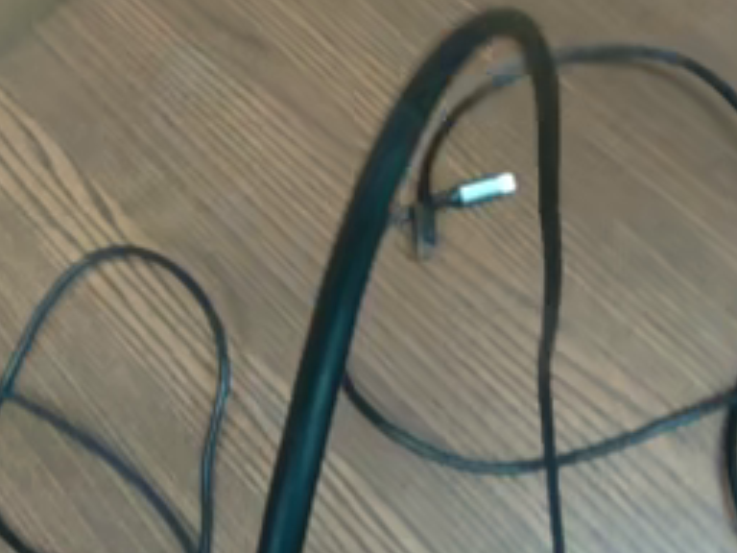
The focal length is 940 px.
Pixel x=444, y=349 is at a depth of 45cm.
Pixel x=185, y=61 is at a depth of 52cm.
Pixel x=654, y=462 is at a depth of 43cm.
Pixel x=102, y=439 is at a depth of 43cm.
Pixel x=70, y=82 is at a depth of 51cm.
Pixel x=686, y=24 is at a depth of 53cm.
